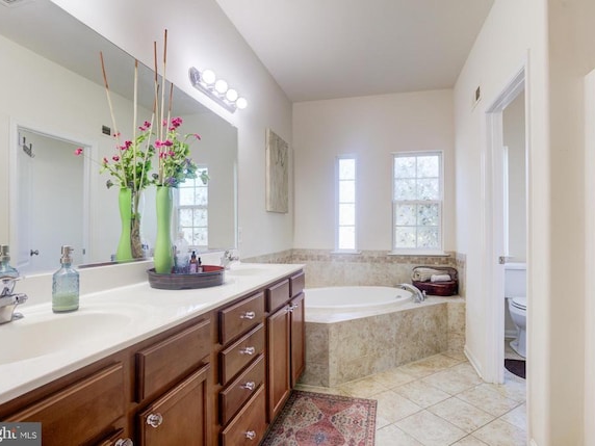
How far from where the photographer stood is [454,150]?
140 inches

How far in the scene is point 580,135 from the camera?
1.44 meters

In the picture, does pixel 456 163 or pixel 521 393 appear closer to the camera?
pixel 521 393

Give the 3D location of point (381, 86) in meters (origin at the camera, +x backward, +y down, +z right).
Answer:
(-3.56, -1.45, 0.89)

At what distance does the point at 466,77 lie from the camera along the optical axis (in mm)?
3007

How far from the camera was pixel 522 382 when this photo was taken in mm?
2421

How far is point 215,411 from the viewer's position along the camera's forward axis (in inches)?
46.9

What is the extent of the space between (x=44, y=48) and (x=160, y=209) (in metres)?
0.70

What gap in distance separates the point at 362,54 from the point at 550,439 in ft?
9.37

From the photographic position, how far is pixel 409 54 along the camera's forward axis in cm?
290

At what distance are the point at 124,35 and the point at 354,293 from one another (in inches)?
118

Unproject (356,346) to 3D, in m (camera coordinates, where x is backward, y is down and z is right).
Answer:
(-2.55, 0.95, 0.45)

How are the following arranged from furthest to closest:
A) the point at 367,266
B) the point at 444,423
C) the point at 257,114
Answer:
the point at 367,266, the point at 257,114, the point at 444,423

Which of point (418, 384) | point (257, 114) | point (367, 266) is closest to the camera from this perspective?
point (418, 384)

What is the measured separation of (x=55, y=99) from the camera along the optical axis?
3.85 ft

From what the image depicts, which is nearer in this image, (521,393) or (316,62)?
(521,393)

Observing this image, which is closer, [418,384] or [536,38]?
[536,38]

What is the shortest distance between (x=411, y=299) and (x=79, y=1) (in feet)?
9.98

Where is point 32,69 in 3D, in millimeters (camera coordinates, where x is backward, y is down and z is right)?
(-1096, -499, -859)

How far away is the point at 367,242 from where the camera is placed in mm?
3787

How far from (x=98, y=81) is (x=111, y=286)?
84 cm

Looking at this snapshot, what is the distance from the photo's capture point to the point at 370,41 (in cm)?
268

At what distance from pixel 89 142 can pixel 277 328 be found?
1.22 meters
